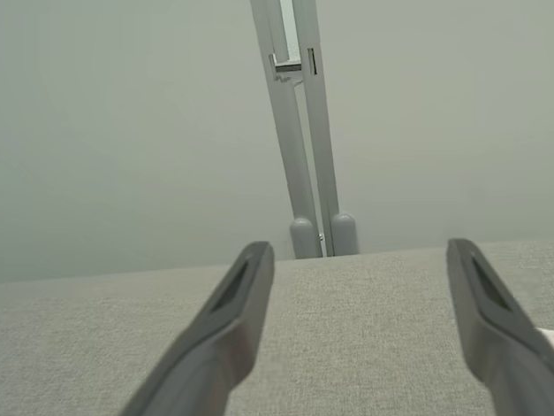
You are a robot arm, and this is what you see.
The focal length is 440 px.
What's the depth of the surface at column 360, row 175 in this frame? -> 67.7 centimeters.
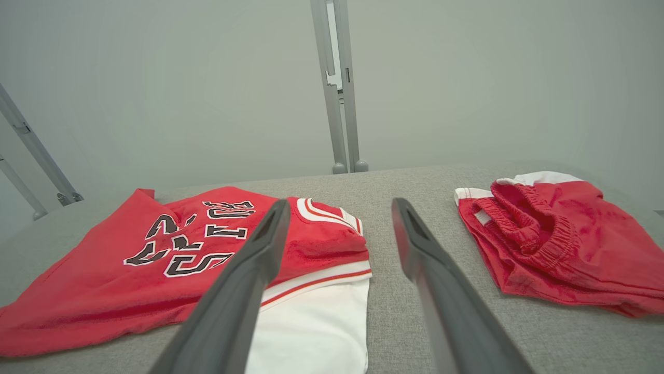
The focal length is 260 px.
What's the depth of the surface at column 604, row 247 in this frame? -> 20.6 centimeters.
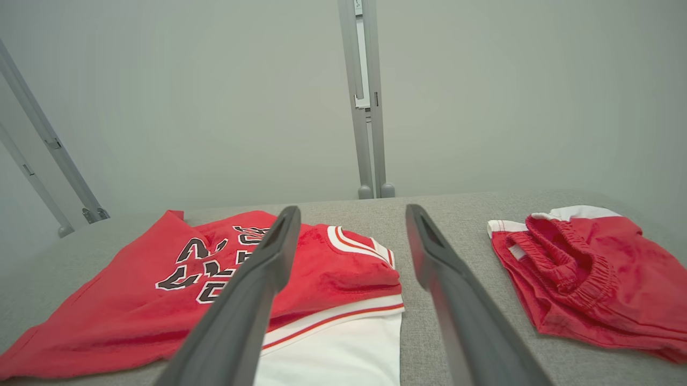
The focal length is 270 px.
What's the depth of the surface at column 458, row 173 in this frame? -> 73.3 centimeters.
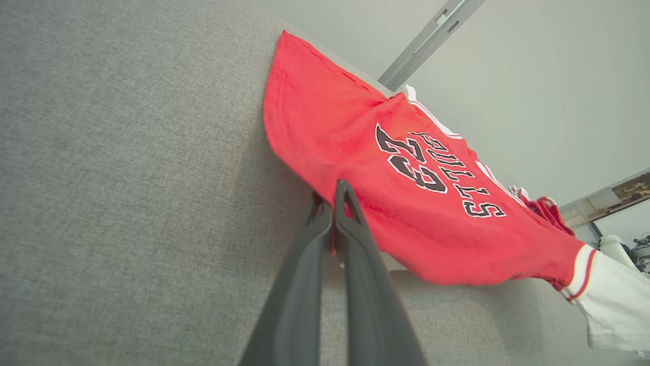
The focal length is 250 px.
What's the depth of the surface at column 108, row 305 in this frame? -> 11.1 centimeters.
